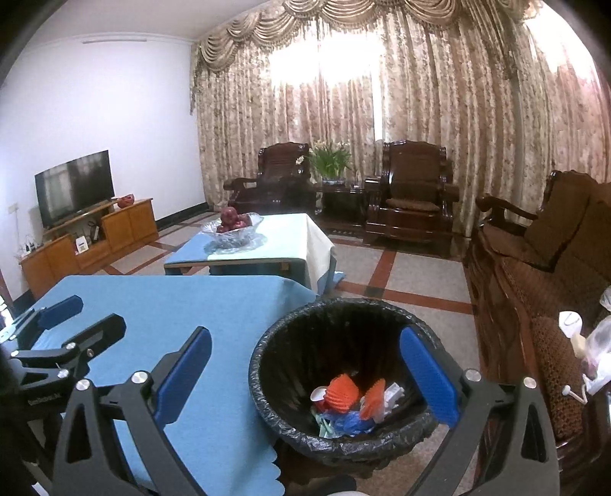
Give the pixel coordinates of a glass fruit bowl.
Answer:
(233, 224)

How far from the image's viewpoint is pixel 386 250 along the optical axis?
6.575 feet

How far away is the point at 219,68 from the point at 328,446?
442.0cm

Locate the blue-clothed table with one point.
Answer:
(172,301)

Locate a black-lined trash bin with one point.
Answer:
(344, 303)

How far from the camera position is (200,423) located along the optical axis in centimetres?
27.4

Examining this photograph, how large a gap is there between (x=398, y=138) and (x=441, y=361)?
108.79 inches

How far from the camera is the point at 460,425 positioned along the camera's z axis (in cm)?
4.6

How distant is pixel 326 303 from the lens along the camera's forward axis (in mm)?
495

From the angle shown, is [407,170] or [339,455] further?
[407,170]

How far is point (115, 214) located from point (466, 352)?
3.60 metres

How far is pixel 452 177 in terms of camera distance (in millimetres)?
2071

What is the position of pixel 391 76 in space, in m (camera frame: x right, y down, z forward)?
(0.967, -2.091, 1.919)

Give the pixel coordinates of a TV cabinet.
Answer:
(92, 232)

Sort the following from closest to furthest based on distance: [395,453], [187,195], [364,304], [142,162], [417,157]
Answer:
1. [395,453]
2. [364,304]
3. [417,157]
4. [142,162]
5. [187,195]

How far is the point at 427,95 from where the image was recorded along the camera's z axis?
185.2 centimetres

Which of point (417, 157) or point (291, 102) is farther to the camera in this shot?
point (291, 102)

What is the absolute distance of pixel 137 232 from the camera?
255.6cm

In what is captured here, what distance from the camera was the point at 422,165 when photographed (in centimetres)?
210.2

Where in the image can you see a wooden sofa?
(554, 266)

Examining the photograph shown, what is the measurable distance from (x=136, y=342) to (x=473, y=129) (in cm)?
305.8

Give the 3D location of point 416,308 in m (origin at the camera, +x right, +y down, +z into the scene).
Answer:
(0.646, 0.277, 1.250)
